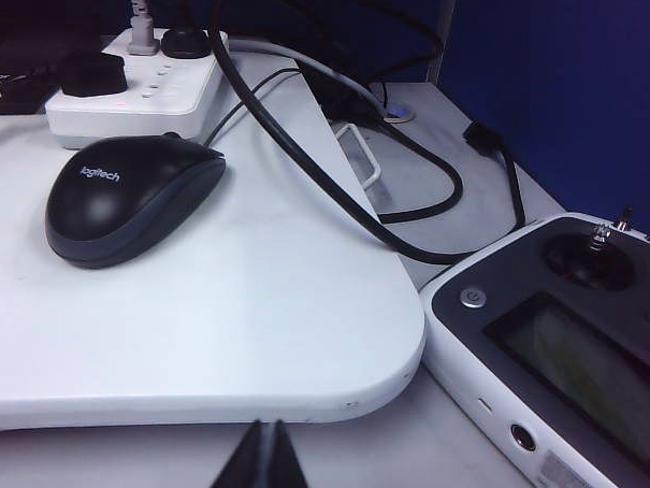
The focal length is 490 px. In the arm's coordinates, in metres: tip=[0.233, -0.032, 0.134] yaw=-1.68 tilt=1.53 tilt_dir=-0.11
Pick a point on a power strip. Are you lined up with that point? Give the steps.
Power strip: at (135, 94)
Going straight down, the gripper lands: below the image
Error right in the image ~ -0.106 m
Error up in the image ~ 0.246 m
Image right, in the arm's axes = (cos(yaw), sin(yaw)) = (cos(-1.68), sin(-1.68)) = (-0.109, -0.994)
Image up, in the arm's axes = (-sin(yaw), cos(yaw)) = (0.994, -0.109)
Move = error right * image right + error up * image up = -0.106 * (-0.109, -0.994) + 0.246 * (0.994, -0.109) = (0.256, 0.079) m
New position = tip + move = (0.233, -0.032) + (0.256, 0.079) = (0.489, 0.047) m
Length of the move = sqrt(0.256**2 + 0.079**2) = 0.268 m
Lined up (within 0.02 m)? 0.268 >= 0.02, so no
